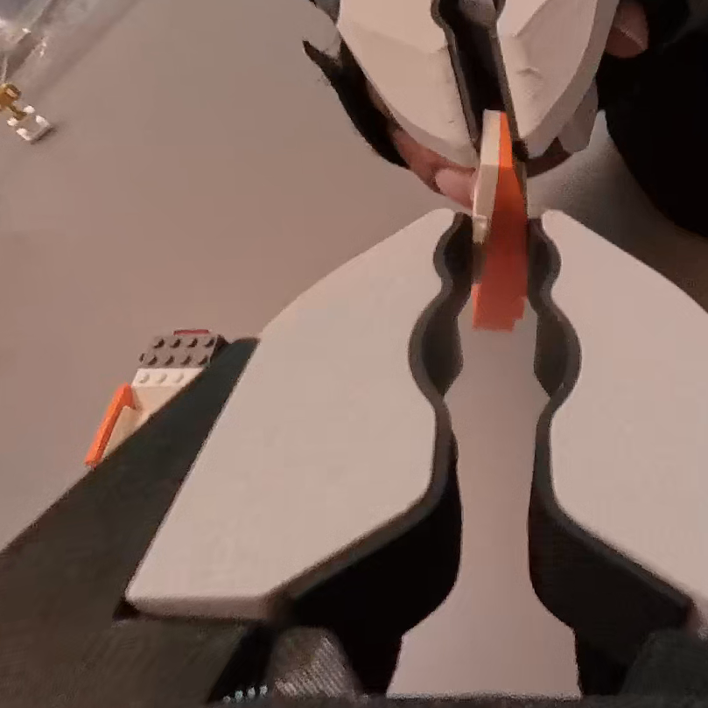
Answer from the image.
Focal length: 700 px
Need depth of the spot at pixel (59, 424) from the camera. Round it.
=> The depth is 34 centimetres.
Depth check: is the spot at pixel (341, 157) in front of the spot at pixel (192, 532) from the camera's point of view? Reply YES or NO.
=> NO.
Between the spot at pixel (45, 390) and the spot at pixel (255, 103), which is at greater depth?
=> I think the spot at pixel (255, 103).
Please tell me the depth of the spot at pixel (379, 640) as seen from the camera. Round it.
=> The camera is 8 centimetres from the spot at pixel (379, 640).
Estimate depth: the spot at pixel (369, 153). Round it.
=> About 35 centimetres.
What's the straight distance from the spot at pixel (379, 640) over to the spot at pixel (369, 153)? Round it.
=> I'd say 30 centimetres.
